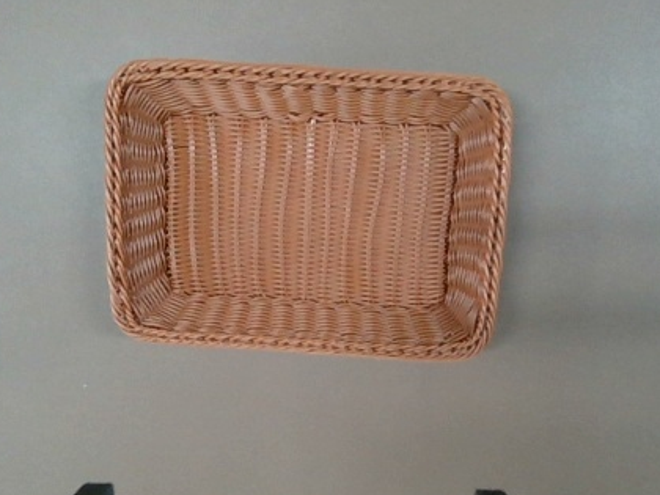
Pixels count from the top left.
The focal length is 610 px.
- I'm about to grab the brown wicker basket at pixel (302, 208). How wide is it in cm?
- That'd be about 24 cm.
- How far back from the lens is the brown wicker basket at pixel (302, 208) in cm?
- Its depth is about 59 cm.
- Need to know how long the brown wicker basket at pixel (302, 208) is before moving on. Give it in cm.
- Best guess, 35 cm.
